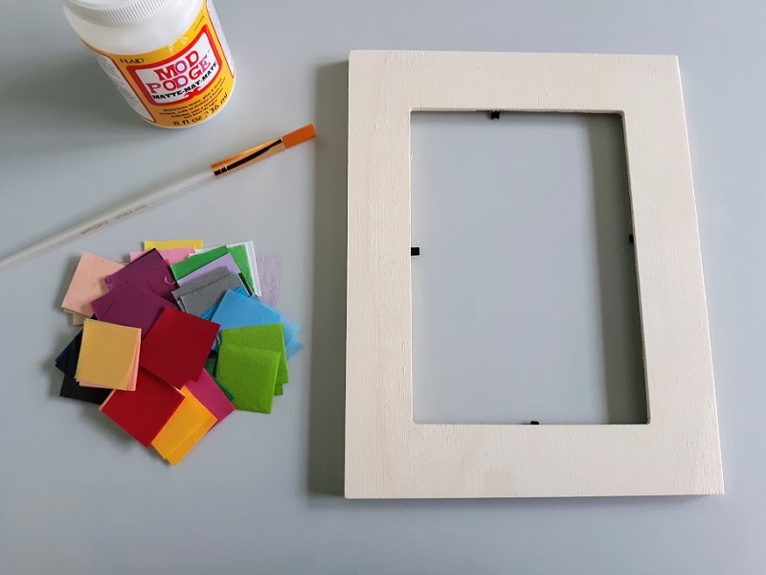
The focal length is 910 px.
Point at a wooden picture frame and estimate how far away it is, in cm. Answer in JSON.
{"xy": [659, 281], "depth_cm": 49.4}
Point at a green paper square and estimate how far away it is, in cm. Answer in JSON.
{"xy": [249, 376], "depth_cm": 48.1}
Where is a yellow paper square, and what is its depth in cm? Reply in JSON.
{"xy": [184, 428], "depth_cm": 47.7}
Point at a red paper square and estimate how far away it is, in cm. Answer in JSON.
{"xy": [144, 407], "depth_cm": 47.6}
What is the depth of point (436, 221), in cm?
50.5
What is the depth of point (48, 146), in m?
0.513
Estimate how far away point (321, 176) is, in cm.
51.2
